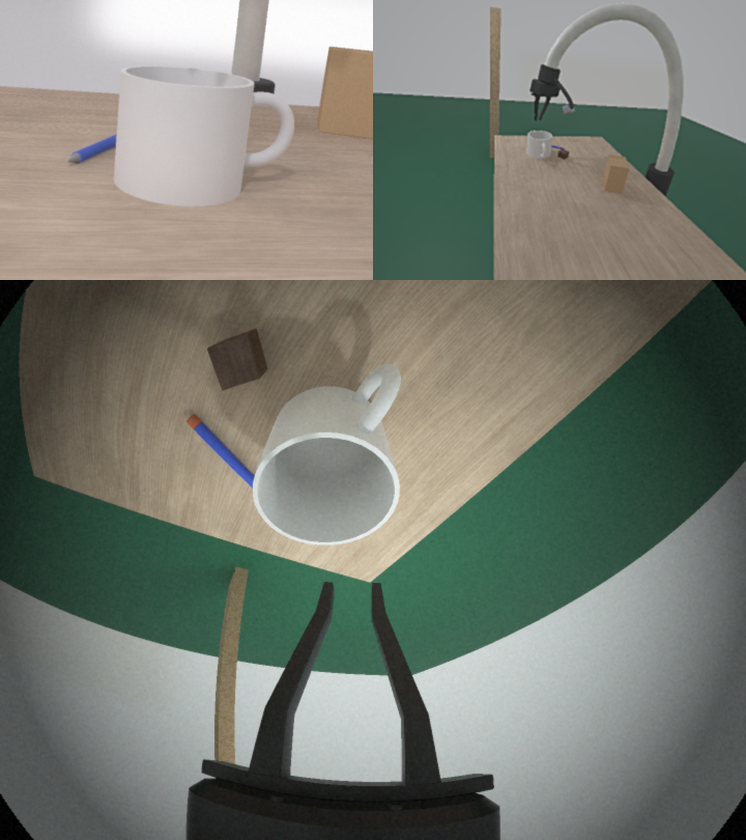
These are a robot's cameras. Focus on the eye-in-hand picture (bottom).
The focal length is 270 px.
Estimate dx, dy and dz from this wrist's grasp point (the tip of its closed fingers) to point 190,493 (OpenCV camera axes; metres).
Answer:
(-0.168, -0.079, 0.088)

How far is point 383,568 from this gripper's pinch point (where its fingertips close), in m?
0.233

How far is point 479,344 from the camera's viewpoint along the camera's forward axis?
14.3 centimetres

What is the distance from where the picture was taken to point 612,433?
110.9 centimetres

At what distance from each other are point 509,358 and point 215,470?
262 millimetres

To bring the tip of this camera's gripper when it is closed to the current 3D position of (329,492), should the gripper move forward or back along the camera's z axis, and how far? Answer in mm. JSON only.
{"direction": "forward", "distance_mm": 90}

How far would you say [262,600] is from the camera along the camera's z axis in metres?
2.293

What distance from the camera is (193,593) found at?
2.076m

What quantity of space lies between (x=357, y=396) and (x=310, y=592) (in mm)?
2171

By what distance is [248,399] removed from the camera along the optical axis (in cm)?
16.3

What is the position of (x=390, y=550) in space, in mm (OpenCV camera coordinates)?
(22, -12, 332)

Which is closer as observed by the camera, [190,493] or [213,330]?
[213,330]

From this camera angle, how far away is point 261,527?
0.276 m

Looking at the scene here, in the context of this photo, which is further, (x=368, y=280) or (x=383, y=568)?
(x=383, y=568)

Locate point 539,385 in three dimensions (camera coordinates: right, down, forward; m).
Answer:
(0.139, -0.145, 0.166)

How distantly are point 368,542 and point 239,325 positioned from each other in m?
0.253

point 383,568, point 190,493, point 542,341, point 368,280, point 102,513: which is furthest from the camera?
point 102,513

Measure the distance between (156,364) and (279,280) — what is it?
0.106m

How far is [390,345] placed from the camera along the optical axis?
0.145 m

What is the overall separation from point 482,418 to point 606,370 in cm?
14.5

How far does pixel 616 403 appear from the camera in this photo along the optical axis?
94.3cm

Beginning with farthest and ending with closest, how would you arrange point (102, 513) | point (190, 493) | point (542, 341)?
point (102, 513) > point (190, 493) > point (542, 341)

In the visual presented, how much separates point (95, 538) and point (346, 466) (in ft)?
7.908

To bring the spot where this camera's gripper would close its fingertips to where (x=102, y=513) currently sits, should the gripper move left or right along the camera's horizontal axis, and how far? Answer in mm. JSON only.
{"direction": "left", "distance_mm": 1806}

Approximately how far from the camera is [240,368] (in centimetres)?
12.4

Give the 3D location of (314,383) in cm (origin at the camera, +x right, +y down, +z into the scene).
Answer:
(-4.1, -12.5, 16.2)
